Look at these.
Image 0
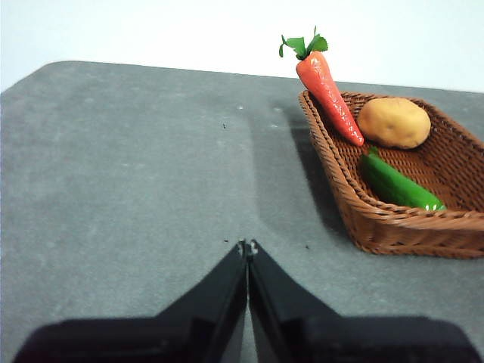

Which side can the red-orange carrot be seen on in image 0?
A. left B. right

B. right

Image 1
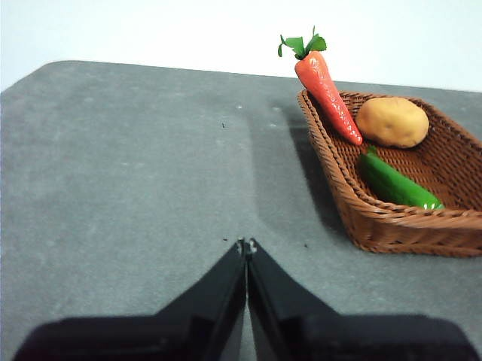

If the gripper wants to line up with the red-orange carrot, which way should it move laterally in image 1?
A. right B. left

A. right

